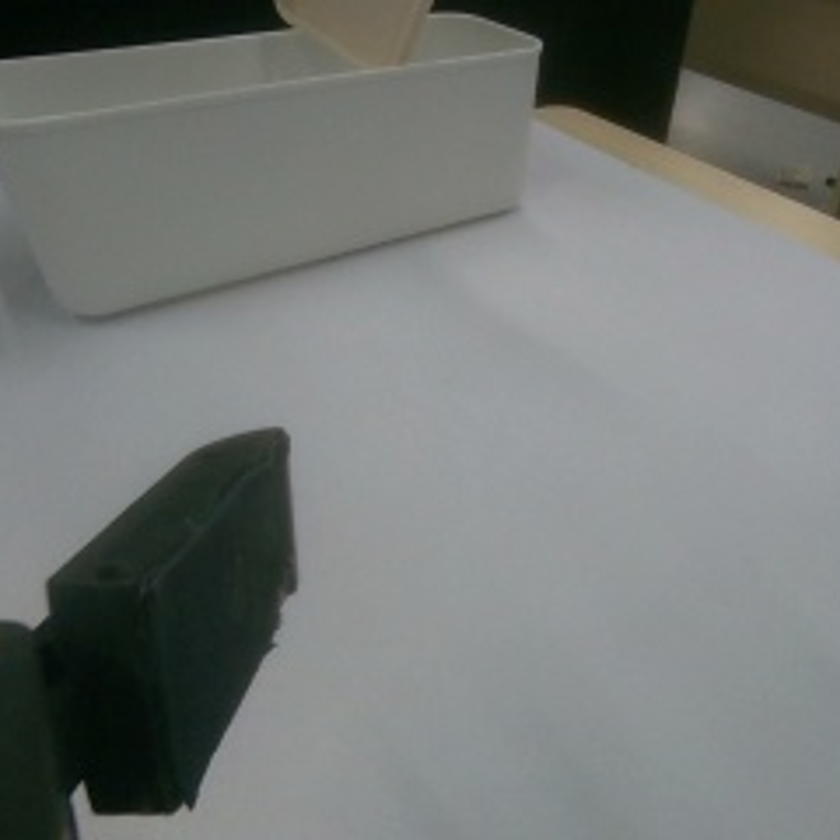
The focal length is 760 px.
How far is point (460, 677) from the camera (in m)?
0.219
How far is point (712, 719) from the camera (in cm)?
21.1
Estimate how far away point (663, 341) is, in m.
0.360
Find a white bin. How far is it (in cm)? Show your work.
Position in the image: (257, 159)
Edges: (12, 196), (533, 88)
Apparent span = √((533 − 12)² + (196 − 88)²) = 532 px
Physical span ≈ 25.6 cm
Distance = focal length × physical span ÷ apparent span = 760 × 25.6 ÷ 532 = 36.6 cm
